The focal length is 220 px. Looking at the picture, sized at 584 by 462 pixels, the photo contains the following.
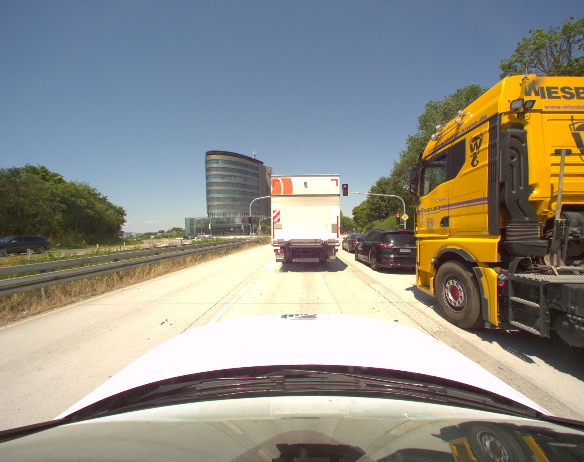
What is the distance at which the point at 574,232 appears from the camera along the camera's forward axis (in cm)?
276

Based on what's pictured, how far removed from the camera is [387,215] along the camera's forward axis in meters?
49.9

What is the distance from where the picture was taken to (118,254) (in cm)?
727

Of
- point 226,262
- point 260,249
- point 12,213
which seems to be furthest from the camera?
point 12,213

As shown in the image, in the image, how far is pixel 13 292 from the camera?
448cm

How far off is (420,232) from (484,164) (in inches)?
74.1

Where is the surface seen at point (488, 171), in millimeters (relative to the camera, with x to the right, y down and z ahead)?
(2677, -799, 2971)

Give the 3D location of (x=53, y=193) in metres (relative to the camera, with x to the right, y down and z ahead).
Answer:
(-29.01, -4.45, 27.62)

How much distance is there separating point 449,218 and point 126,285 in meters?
8.37

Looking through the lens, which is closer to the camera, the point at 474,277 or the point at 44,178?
the point at 474,277

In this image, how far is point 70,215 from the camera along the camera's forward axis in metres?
28.6

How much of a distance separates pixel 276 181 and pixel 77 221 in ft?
132

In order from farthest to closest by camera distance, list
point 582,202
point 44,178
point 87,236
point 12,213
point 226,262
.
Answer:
point 87,236
point 44,178
point 12,213
point 226,262
point 582,202

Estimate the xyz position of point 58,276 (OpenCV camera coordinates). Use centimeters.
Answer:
(-552, 106, 537)

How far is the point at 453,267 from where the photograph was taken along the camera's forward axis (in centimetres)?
355

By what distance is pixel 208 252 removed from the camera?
590 inches

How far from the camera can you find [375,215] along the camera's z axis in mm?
48924

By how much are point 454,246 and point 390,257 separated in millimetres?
4388

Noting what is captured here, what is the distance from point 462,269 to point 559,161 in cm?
183

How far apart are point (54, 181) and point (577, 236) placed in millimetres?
42622

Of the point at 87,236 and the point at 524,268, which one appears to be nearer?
the point at 524,268

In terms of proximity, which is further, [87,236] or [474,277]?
[87,236]

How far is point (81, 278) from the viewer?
5.85m
